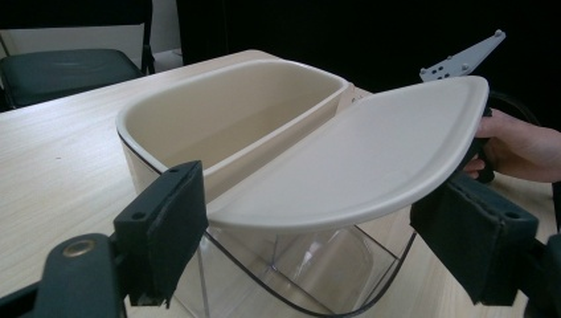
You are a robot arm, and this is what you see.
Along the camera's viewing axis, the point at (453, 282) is 0.249 m out.
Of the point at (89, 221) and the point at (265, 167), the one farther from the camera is the point at (89, 221).
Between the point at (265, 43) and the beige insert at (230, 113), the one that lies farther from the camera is the point at (265, 43).
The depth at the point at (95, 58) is 1.067 m.
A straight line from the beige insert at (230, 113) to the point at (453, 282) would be 0.239 m long.
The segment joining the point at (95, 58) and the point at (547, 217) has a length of 1.320 m.
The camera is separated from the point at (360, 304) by 0.224 m.
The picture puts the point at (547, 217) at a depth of 0.333 m.
